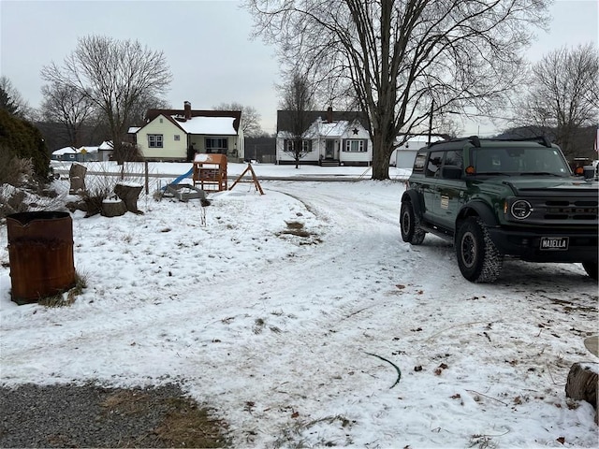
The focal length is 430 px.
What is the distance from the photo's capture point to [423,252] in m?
7.91

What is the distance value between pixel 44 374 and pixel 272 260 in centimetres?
408

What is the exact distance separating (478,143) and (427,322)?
11.6 ft

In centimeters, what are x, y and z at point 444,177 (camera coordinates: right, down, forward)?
(242, -79, 725)

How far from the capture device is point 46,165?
1402 centimetres

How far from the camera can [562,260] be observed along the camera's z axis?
534cm

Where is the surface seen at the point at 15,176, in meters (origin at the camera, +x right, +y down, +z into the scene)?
(-6.48, -1.10, 9.89)

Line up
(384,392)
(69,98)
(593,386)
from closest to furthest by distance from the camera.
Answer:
1. (593,386)
2. (384,392)
3. (69,98)

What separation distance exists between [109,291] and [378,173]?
67.8ft

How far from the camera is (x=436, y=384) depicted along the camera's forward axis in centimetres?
322

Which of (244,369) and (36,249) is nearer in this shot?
(244,369)

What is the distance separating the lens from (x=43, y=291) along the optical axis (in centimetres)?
510

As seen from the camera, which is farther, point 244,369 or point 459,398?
point 244,369

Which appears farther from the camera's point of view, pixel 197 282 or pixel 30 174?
pixel 30 174

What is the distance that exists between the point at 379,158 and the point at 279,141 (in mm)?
30803

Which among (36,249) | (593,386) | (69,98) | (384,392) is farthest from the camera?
(69,98)

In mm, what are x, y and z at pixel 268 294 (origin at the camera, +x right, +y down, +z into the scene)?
(-401, 891, 5535)

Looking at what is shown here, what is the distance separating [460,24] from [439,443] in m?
23.1

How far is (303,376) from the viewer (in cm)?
348

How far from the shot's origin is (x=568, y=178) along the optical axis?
20.4ft

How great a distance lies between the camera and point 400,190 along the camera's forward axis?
2089 centimetres

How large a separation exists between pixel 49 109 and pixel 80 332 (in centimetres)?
8294

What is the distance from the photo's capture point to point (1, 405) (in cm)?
312
